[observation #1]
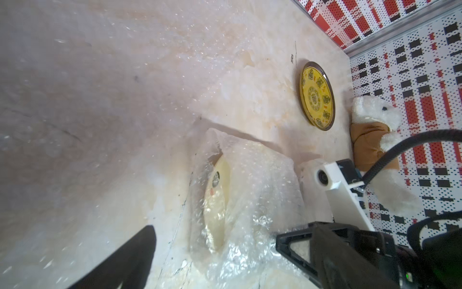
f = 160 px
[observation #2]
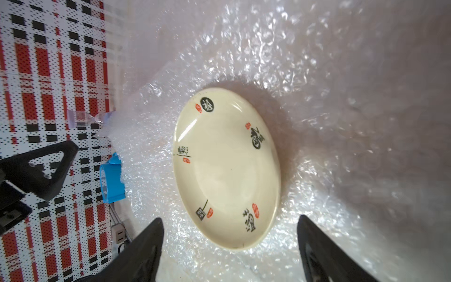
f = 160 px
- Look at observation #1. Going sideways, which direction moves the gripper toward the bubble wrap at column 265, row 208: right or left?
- right
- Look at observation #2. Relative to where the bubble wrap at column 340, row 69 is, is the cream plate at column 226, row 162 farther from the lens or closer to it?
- farther
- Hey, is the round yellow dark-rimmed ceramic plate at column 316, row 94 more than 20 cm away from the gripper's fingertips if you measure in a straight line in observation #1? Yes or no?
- yes
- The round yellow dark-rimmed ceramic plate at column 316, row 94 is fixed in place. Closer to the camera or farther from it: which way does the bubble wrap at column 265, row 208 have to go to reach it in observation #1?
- farther
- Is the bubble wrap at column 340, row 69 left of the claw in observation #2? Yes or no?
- no
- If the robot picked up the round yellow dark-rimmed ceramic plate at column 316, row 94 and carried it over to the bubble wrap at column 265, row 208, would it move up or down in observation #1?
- down
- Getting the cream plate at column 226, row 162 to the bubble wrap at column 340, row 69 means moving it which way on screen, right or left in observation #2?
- right
